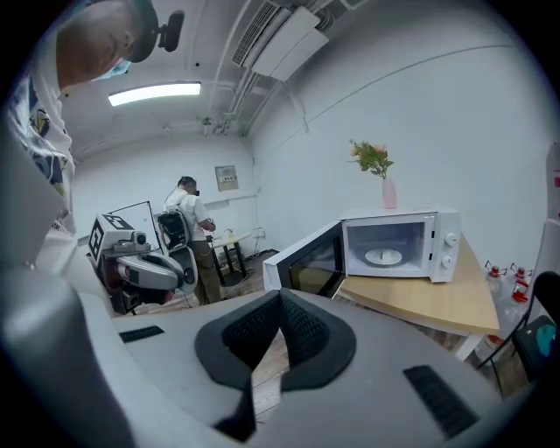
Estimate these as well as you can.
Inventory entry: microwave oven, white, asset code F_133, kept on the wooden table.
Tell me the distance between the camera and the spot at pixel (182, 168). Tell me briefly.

Roughly 2.1 m.

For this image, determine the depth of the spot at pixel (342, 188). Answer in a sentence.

The spot at pixel (342, 188) sits about 1.4 m away.

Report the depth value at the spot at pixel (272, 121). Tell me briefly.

Approximately 2.0 m.

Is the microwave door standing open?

Yes, the microwave door is open.

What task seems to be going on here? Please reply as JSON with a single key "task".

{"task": "operating a microwave with a gripper"}

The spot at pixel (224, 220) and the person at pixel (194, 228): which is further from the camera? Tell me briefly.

Probably the spot at pixel (224, 220).

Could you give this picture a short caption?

Gripper's view of a microwave and vase in a white room

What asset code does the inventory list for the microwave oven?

F_133

